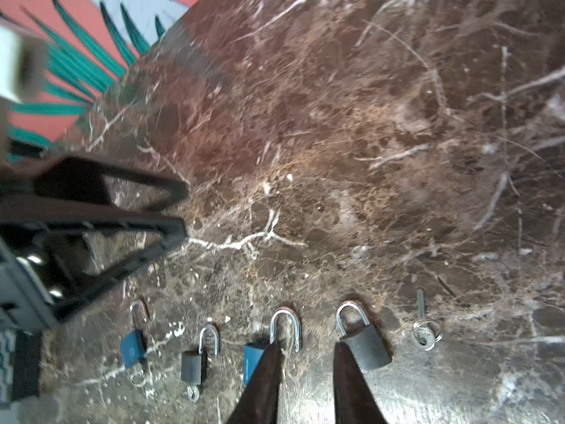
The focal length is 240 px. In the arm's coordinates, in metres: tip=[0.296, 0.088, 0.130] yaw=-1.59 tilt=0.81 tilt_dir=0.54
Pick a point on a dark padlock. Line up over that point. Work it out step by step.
Dark padlock: pixel (364, 342)
Going straight down, the gripper lands at: (371, 311)
Error right in the image ≈ -0.004 m
Error up in the image ≈ -0.020 m
Image right, in the arm's axes = (cos(yaw), sin(yaw)) = (cos(-1.59), sin(-1.59)) = (-0.019, -1.000)
Image up, in the arm's axes = (-sin(yaw), cos(yaw)) = (1.000, -0.019)
Move = error right * image right + error up * image up = -0.004 * (-0.019, -1.000) + (-0.020) * (1.000, -0.019) = (-0.020, 0.004) m
Goal = tip + move = (0.296, 0.088) + (-0.020, 0.004) = (0.276, 0.092) m
Length of the move = sqrt((-0.020)^2 + 0.004^2) = 0.02040 m
Lined up already (within 0.02 m)? 0.02040 >= 0.02, so no
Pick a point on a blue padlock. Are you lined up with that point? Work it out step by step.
Blue padlock: pixel (254, 349)
Going straight down, the gripper lands at: (371, 311)
Error right in the image ≈ -0.110 m
Error up in the image ≈ -0.038 m
Image right, in the arm's axes = (cos(yaw), sin(yaw)) = (cos(-1.59), sin(-1.59)) = (-0.019, -1.000)
Image up, in the arm's axes = (-sin(yaw), cos(yaw)) = (1.000, -0.019)
Move = error right * image right + error up * image up = -0.110 * (-0.019, -1.000) + (-0.038) * (1.000, -0.019) = (-0.036, 0.111) m
Goal = tip + move = (0.296, 0.088) + (-0.036, 0.111) = (0.260, 0.199) m
Length of the move = sqrt((-0.036)^2 + 0.111^2) = 0.117 m
Lined up (within 0.02 m)? 0.117 >= 0.02, so no
